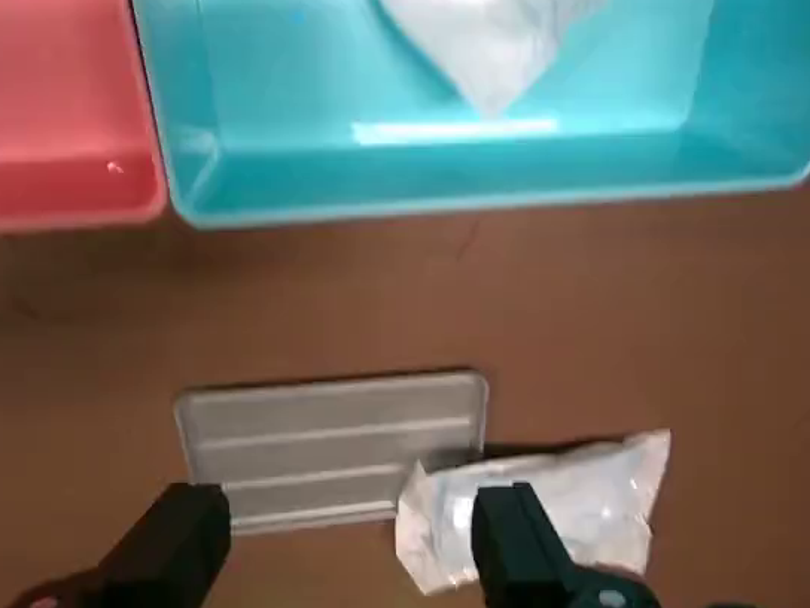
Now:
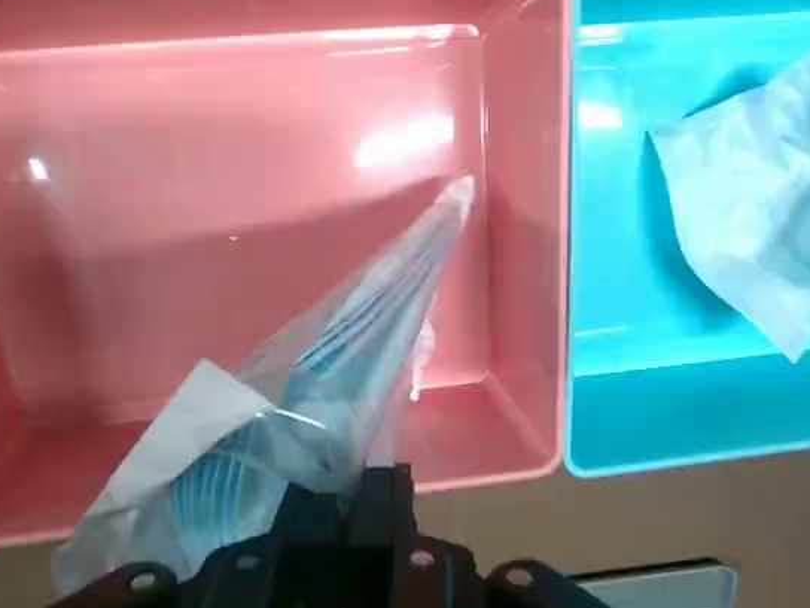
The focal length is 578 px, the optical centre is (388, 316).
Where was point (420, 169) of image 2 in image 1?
out of view
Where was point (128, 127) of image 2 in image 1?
out of view
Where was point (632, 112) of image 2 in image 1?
out of view
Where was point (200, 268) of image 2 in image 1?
out of view
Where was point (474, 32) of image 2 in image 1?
out of view
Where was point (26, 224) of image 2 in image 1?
out of view
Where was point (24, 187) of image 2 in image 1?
out of view
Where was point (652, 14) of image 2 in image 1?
out of view
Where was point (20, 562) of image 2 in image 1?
out of view
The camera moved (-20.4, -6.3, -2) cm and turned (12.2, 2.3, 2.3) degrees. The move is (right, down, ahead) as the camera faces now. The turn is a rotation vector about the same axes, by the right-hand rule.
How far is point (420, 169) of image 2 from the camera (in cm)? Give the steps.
In image 1: out of view, so can't triangulate
Depth by eye ≈ 34.4 cm
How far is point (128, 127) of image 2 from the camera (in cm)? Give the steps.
In image 1: out of view, so can't triangulate
Depth by eye ≈ 32.0 cm
